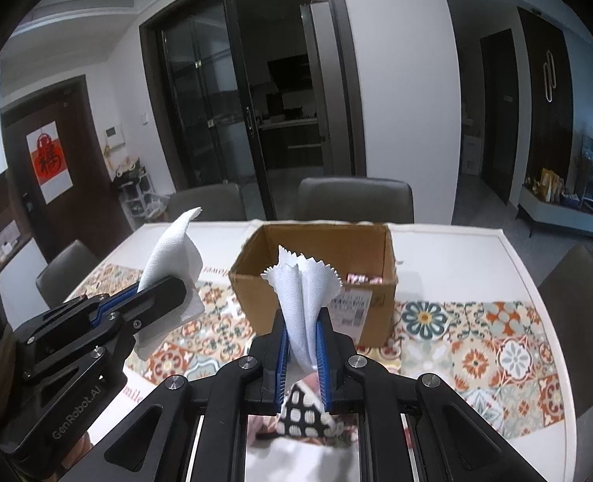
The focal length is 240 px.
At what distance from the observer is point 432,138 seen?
3.702 feet

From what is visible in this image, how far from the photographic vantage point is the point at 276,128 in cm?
325.1

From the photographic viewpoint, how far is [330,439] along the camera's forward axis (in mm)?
242

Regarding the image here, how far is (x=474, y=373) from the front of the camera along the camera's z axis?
262mm

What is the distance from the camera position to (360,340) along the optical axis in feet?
1.132

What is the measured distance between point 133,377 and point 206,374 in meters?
0.175

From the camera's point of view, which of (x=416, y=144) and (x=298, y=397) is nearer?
(x=298, y=397)

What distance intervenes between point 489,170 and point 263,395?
3.607m

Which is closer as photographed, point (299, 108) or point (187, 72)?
point (187, 72)

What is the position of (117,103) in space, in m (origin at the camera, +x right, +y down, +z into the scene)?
(-1.651, -1.298, 1.504)

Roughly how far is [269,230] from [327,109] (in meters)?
1.317

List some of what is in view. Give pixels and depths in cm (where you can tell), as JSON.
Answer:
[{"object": "open cardboard box", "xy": [317, 256]}, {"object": "black-and-white patterned cloth", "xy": [303, 415], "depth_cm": 24.2}]

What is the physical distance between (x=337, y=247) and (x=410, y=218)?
342 mm

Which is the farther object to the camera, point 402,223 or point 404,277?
point 402,223

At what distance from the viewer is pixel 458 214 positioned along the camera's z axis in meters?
1.967

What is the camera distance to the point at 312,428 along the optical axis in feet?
0.746

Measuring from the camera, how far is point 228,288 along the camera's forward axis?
538 millimetres

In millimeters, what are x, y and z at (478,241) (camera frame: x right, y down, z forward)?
(497, -4, 525)
